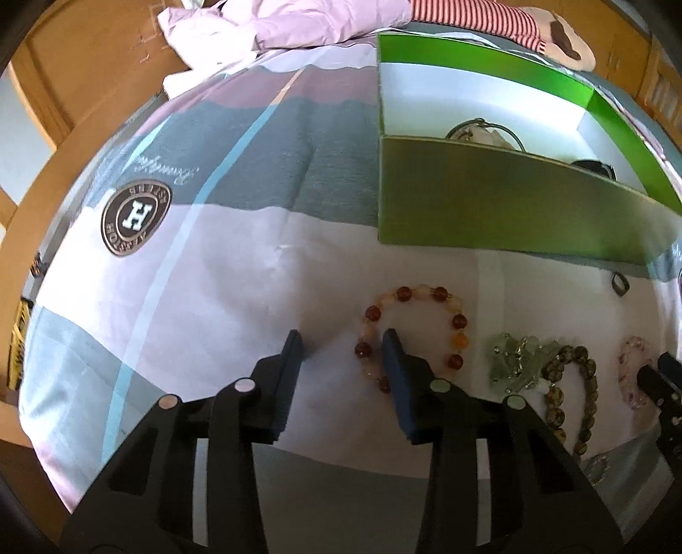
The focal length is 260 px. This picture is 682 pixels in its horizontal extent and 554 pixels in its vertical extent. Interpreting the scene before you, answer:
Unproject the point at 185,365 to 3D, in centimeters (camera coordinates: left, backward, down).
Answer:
(8.9, -12.4, 5.4)

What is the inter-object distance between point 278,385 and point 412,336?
70 millimetres

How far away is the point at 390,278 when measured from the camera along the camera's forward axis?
137 millimetres

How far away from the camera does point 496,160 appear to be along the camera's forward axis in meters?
0.08

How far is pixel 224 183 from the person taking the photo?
18.7cm

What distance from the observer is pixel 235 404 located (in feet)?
0.22

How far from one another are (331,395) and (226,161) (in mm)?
204

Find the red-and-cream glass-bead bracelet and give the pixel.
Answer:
(455, 319)

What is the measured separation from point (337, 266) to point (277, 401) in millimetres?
83

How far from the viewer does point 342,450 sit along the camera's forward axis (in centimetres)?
10.0

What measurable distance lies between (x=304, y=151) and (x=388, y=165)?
0.12 metres

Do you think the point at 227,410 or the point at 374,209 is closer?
the point at 227,410

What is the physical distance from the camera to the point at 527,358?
10.6cm

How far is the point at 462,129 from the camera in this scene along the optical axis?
138mm

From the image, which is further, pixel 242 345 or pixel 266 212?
pixel 266 212

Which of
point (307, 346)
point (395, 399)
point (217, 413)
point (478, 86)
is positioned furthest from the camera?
point (478, 86)

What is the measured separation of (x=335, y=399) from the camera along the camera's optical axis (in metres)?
0.11

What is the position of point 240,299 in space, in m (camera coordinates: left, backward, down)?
(0.056, -0.139, 0.016)
